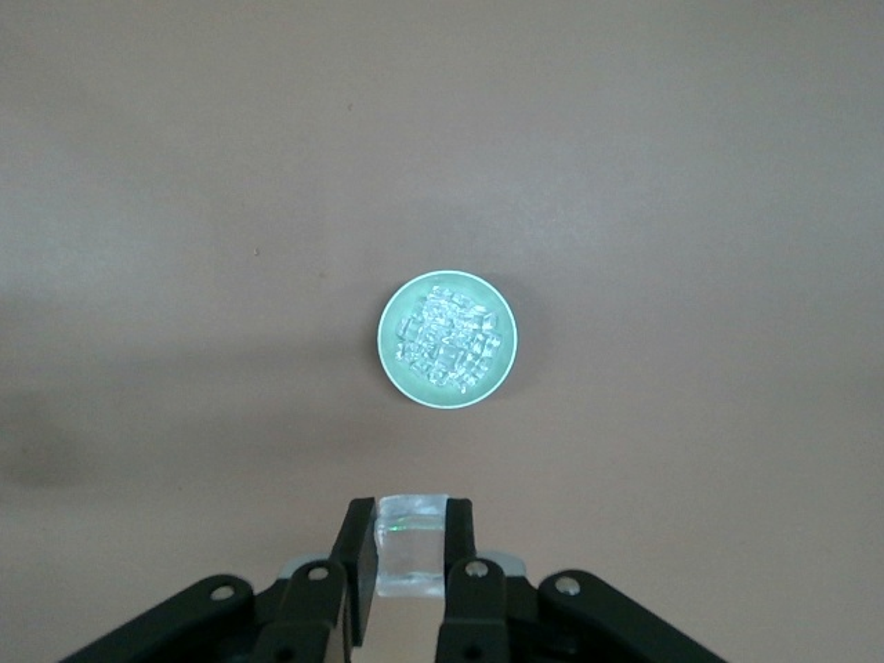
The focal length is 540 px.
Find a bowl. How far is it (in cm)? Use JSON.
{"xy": [446, 397], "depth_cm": 54.3}
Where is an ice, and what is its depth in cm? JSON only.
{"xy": [409, 525], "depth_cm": 14.5}
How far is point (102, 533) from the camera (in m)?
0.593
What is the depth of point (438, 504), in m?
0.153
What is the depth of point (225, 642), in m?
0.104
